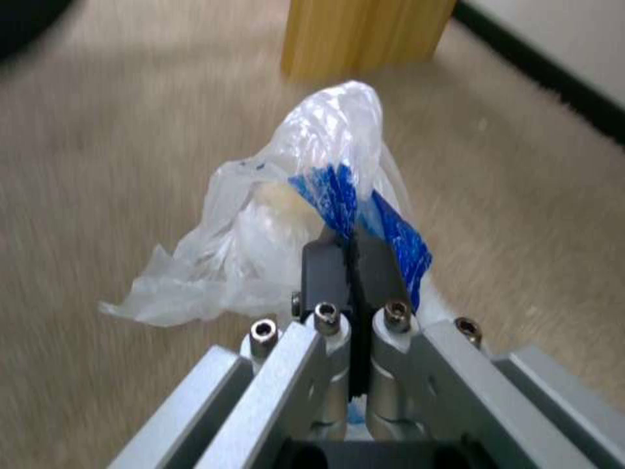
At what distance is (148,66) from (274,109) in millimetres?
107

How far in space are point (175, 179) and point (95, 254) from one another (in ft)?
0.195

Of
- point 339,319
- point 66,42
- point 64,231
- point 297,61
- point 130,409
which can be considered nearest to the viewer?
point 339,319

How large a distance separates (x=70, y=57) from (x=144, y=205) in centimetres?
13.4

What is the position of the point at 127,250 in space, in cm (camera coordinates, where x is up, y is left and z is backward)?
(-0.6, 10.1, -17.0)

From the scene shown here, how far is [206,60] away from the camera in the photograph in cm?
28.9

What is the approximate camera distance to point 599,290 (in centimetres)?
27.0

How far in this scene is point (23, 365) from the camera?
0.431ft

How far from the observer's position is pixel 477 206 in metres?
0.286

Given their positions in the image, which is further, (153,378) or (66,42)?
(66,42)

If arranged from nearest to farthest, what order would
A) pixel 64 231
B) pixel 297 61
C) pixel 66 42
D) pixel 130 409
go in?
pixel 130 409 < pixel 64 231 < pixel 66 42 < pixel 297 61

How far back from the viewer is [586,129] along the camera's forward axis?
0.475 m

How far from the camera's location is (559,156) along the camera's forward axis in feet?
1.295

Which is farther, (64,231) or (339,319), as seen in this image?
(64,231)

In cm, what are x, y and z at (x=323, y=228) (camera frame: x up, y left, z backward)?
(0.3, -0.4, -13.7)

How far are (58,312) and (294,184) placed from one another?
0.388 feet

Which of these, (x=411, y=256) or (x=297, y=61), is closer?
(x=411, y=256)

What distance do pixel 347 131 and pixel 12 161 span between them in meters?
0.191

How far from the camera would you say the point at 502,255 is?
0.258 meters

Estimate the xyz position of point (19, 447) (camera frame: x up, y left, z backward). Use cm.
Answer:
(-5.9, 11.0, -11.8)

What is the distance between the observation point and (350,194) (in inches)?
5.29

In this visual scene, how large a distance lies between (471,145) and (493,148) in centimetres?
3.4

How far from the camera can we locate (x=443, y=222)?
10.20 inches
